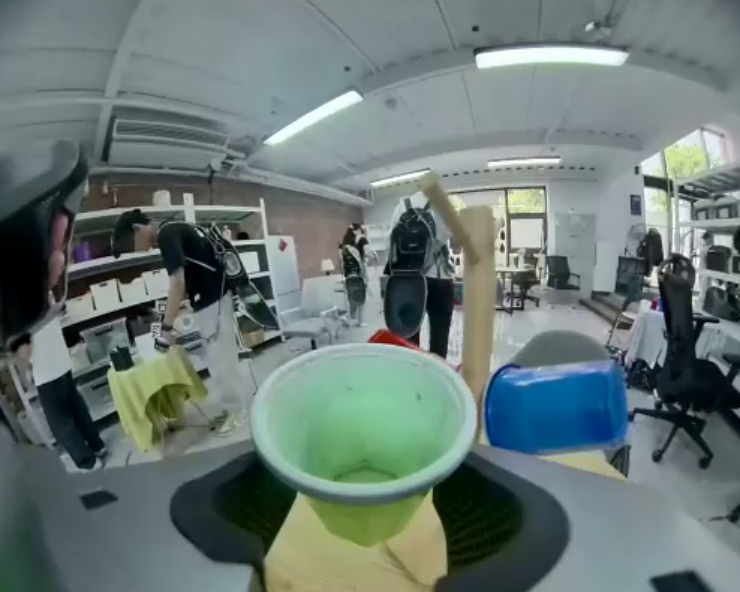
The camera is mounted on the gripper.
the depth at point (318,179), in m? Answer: about 4.748 metres
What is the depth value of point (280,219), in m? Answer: about 3.992 metres
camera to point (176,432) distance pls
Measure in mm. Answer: about 1212 millimetres
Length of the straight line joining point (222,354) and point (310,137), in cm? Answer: about 323.4 centimetres
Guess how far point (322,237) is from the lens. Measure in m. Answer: about 4.998 metres
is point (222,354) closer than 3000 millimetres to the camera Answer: yep
